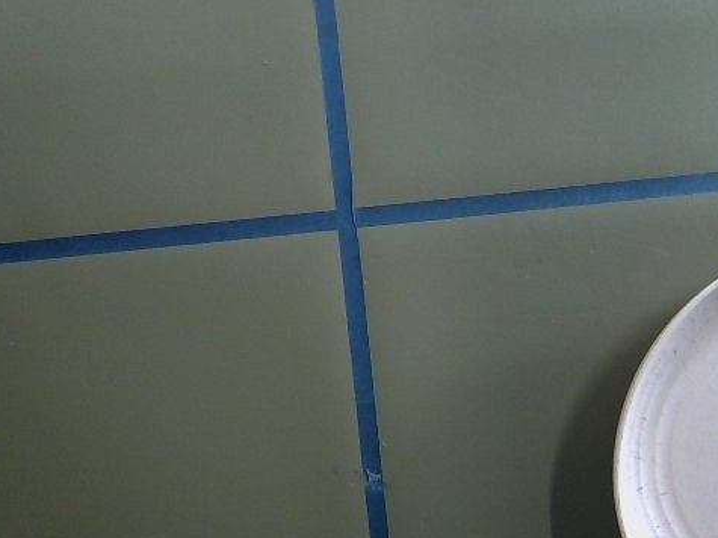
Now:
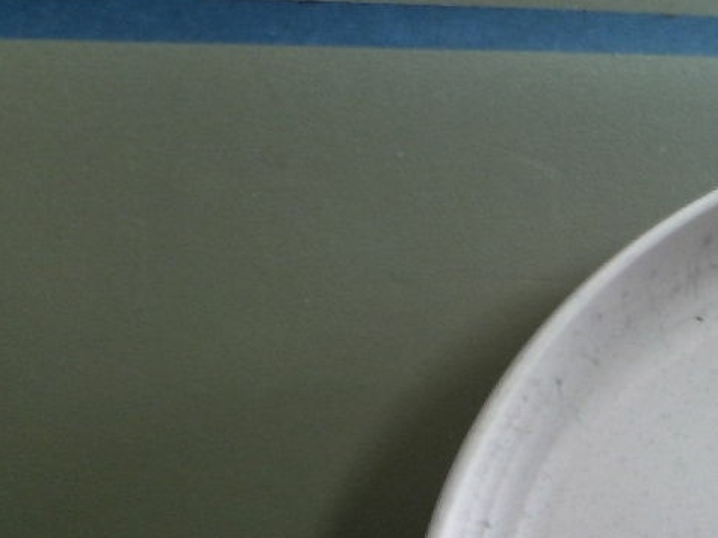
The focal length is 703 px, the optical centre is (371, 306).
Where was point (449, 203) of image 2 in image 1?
[616, 272]
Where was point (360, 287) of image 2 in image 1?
[576, 314]
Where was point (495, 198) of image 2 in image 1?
[637, 268]
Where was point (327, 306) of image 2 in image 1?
[561, 323]
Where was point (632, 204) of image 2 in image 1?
[707, 265]
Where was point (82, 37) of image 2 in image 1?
[453, 216]
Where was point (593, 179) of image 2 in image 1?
[686, 254]
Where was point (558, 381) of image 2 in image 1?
[674, 352]
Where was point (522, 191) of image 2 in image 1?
[651, 263]
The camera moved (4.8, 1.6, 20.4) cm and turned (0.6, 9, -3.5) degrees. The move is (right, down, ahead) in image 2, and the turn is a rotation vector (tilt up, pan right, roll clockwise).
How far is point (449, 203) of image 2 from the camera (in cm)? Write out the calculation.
In image 1: (616, 272)
Lens distortion: small
With the camera's turn undone = (616, 272) rotated by (-0.6, -9, 3.5) degrees = (499, 292)
Parallax in y = 292 − 203 = 89 px
Pixels from centre = 292 − 306 = -14 px
Depth = (focal length × move down − pixels from centre × move ahead) / parallax = (703 × 1.6 − (-14) × 20.4) / 89 = (1124.8 − (-285.6)) / 89 = 1410.4 / 89 = 15.8 cm
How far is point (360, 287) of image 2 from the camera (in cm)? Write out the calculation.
In image 1: (576, 314)
Lens distortion: small
With the camera's turn undone = (576, 314) rotated by (-0.6, -9, 3.5) degrees = (460, 330)
Parallax in x = 460 − 360 = 100 px
Pixels from centre = 460 − 371 = 89 px
Depth = (focal length × move right − pixels from centre × move ahead) / parallax = (703 × 4.8 − 89 × 20.4) / 100 = (3374.4 − 1815.6) / 100 = 1558.8 / 100 = 15.6 cm
